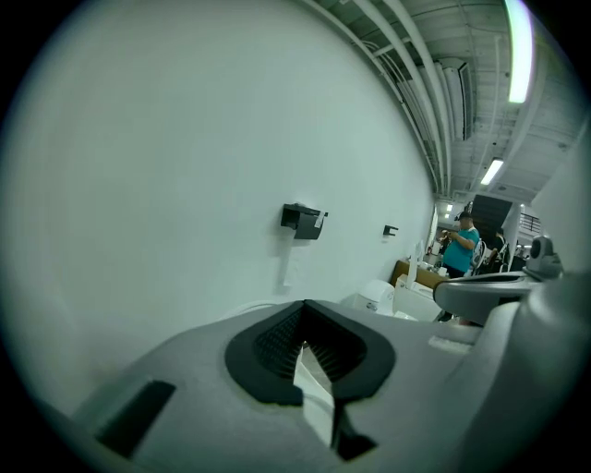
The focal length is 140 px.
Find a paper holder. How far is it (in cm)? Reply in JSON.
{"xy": [302, 222], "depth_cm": 55.5}
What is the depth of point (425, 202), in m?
2.32
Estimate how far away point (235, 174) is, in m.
0.47
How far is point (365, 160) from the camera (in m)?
0.86
